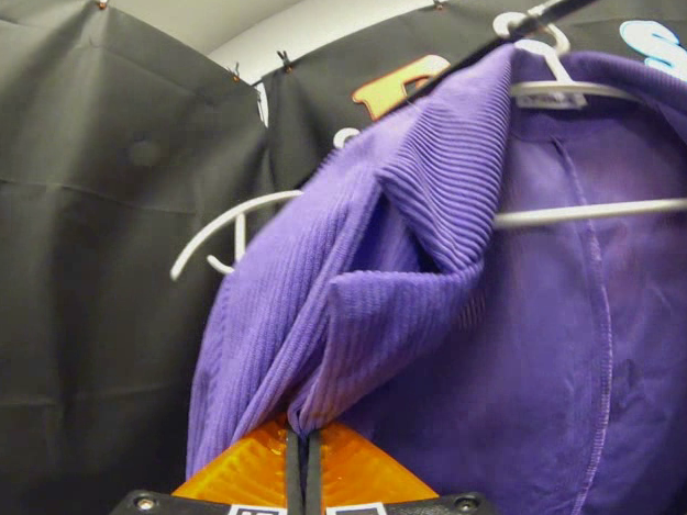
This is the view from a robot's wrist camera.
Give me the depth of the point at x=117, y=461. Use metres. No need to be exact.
Approx. 0.38 metres
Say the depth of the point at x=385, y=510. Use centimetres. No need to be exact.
Approx. 6 centimetres
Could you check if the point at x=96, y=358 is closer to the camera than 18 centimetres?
No
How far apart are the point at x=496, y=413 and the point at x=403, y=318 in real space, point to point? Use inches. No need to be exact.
Approx. 4 inches
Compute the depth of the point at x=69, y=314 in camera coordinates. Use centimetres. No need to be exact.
Approx. 40 centimetres
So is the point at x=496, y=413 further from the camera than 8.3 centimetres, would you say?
Yes
